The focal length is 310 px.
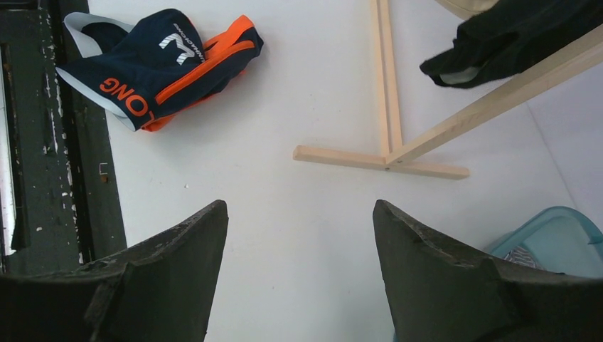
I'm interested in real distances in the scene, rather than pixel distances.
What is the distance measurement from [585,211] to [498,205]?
0.20 metres

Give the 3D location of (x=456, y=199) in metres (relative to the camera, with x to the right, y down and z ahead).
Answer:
(0.235, 0.044, 0.469)

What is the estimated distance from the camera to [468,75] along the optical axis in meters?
0.25

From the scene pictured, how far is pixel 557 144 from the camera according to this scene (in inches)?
22.12

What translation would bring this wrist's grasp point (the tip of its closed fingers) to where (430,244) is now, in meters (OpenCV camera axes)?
(0.039, 0.005, -0.058)

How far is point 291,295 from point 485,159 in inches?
15.35

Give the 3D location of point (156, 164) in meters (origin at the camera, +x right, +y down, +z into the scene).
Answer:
(-0.171, -0.008, 0.354)

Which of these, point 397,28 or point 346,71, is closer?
point 346,71

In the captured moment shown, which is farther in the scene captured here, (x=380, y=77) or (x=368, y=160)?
(x=380, y=77)

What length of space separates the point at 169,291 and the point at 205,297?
0.03 metres

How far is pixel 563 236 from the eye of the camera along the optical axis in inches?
17.27

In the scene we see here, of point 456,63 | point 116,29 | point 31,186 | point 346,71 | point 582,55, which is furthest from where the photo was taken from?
point 346,71

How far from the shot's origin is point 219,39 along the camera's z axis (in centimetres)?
39.8

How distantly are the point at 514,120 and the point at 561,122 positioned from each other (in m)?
0.08

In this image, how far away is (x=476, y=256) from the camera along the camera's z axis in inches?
3.23

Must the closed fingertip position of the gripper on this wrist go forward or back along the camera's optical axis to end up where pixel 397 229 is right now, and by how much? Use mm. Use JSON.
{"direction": "back", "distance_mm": 38}

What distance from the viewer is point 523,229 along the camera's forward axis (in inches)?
15.07

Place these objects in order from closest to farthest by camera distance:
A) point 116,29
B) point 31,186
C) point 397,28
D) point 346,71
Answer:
point 31,186 → point 116,29 → point 346,71 → point 397,28

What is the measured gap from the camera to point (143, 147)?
35.5 cm

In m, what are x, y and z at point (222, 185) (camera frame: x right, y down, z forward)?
(-0.098, 0.017, 0.369)

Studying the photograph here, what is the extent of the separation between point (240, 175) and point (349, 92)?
0.21m

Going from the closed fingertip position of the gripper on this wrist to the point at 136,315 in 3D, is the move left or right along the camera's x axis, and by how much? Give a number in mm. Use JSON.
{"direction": "left", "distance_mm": 35}

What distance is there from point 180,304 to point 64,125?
13.66 inches

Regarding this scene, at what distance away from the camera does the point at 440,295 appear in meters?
0.08

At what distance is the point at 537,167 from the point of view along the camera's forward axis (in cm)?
54.5

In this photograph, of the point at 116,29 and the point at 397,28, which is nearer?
the point at 116,29

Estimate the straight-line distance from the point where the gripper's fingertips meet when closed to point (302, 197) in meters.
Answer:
0.25
